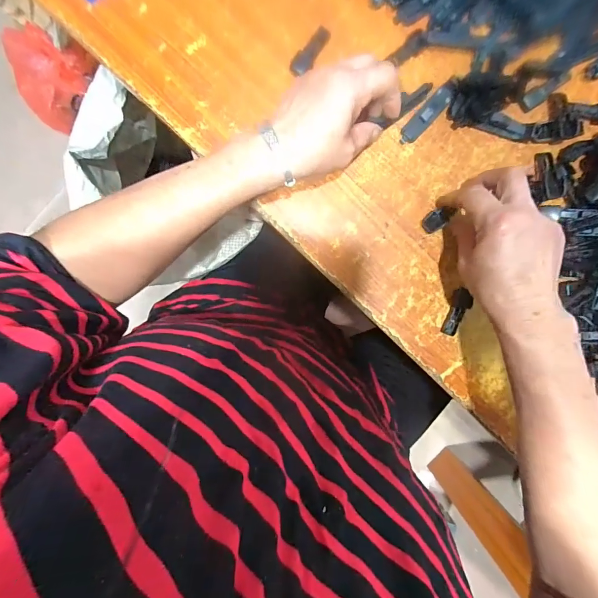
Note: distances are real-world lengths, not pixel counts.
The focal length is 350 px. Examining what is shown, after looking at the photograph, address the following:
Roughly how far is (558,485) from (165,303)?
440mm

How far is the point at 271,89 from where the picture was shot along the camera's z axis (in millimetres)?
341

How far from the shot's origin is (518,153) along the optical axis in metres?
0.358

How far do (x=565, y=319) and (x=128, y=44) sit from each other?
458 millimetres

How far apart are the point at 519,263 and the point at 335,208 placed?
0.172 metres

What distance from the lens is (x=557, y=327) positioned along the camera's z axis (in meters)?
0.268

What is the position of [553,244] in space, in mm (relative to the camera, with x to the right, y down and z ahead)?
(203, -43, 277)

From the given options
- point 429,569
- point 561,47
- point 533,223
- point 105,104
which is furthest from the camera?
point 105,104

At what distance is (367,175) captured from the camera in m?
0.354

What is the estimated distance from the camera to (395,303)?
0.364 m

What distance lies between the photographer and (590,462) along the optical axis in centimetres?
25.1

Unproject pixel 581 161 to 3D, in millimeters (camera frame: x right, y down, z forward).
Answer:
(292, -142, 358)

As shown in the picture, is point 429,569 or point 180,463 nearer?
point 180,463

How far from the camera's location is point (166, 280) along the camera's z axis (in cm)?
44.8

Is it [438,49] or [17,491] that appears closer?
[17,491]

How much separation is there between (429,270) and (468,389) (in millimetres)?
138

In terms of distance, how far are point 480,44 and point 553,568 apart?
45.8 cm

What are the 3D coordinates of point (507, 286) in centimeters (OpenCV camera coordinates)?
(16.5, -1.0, 27.4)

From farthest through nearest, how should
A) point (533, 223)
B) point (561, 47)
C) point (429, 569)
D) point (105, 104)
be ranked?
point (105, 104) → point (561, 47) → point (533, 223) → point (429, 569)

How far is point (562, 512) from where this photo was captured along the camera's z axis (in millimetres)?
249

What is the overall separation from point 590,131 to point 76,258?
493 mm

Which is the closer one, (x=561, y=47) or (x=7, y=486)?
(x=7, y=486)

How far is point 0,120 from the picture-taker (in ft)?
3.355
